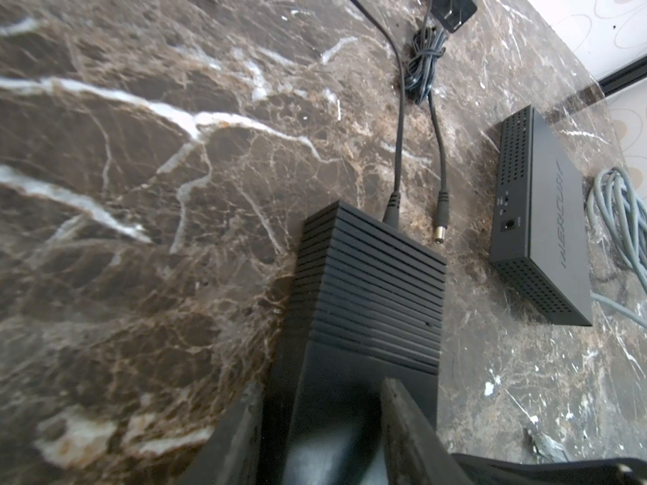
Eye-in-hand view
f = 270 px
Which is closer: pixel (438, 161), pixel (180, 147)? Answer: pixel (180, 147)
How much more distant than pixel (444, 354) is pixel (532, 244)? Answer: 31 mm
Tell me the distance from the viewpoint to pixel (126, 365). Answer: 83 mm
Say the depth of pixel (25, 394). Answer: 71 mm
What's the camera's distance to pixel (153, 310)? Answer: 89 mm
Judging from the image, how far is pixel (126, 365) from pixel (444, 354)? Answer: 153 mm
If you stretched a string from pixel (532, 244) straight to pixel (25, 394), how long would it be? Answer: 254 mm
